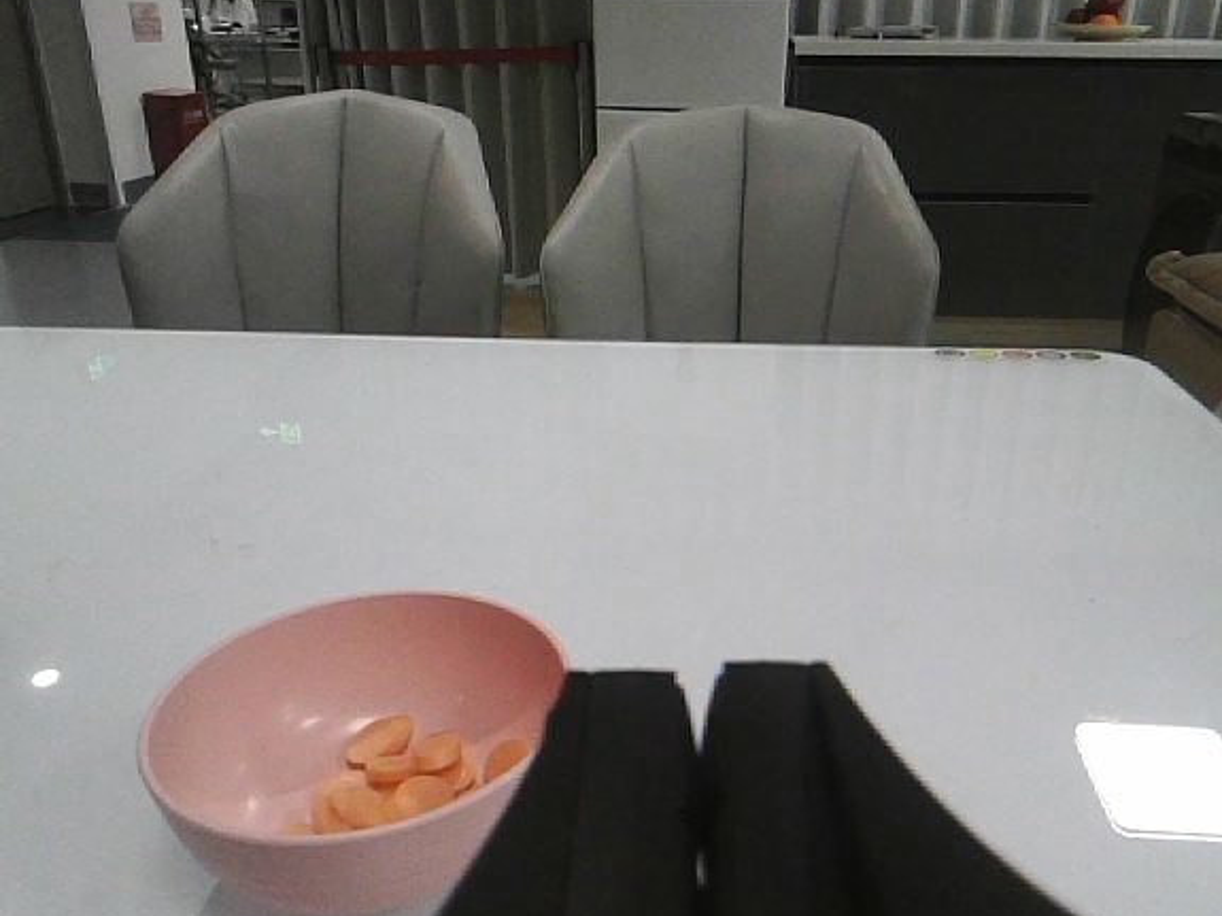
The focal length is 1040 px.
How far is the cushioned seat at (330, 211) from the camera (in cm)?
119.6
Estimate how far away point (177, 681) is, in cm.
35.6
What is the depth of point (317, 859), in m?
0.293
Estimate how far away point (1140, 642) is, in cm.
48.5
